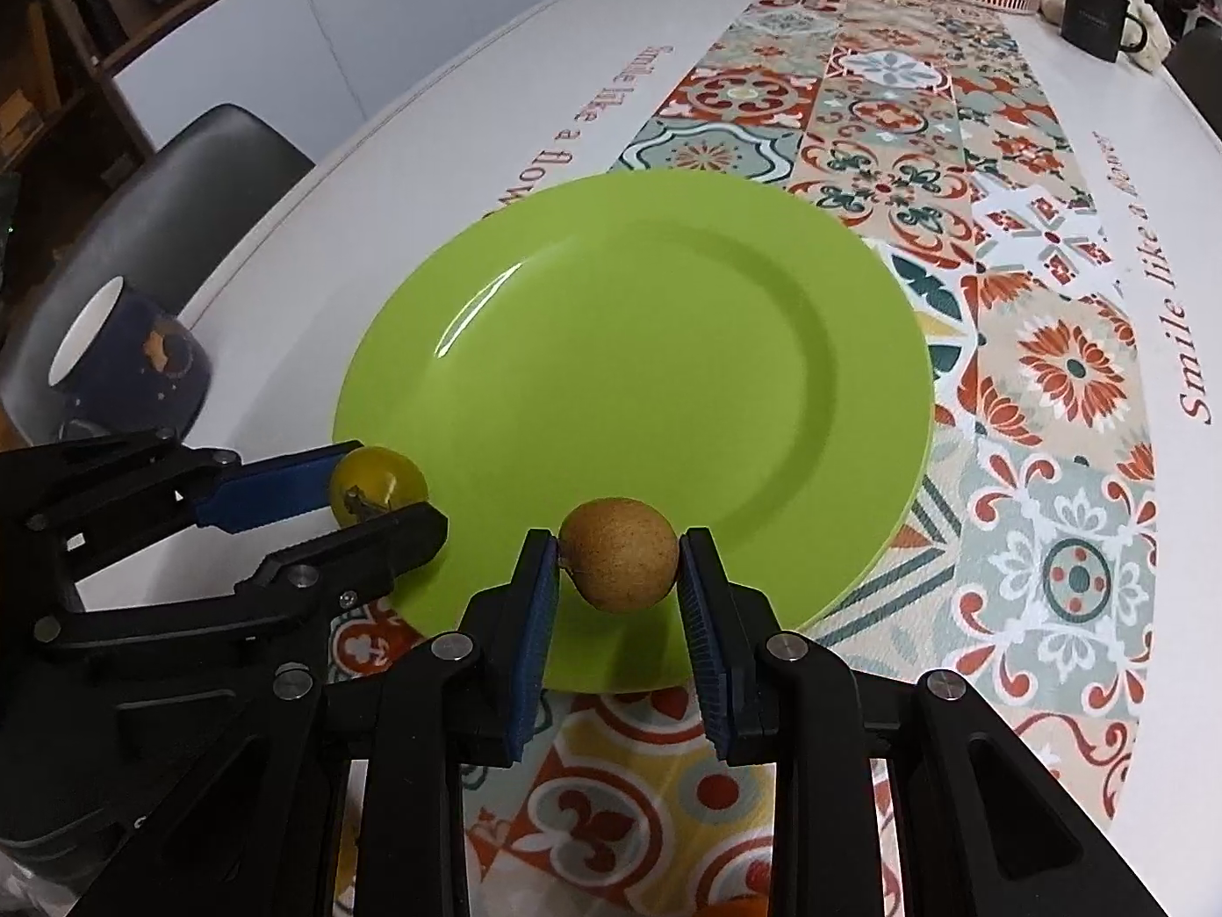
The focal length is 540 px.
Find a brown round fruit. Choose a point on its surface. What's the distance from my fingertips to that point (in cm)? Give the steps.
Where the fingertips would meet: at (621, 549), depth ≈ 12.9 cm
Brown round fruit: at (616, 545), depth ≈ 10.6 cm
Ahead = object depth - fingertip depth = 10.6 - 12.9 = -2.3 cm
Right of the fingertips ≈ -0.1 cm
Down from the fingertips ≈ -0.7 cm
Total distance = √(ahead² + right² + down²) = √((-2.3)² + (-0.1)² + (-0.7)²) = 2.4 cm
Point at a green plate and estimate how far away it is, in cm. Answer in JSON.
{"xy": [689, 343], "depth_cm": 19.9}
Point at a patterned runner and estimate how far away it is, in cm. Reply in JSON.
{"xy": [894, 105], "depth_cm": 28.6}
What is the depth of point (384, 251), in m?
0.29
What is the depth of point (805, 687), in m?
0.07
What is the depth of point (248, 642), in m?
0.08
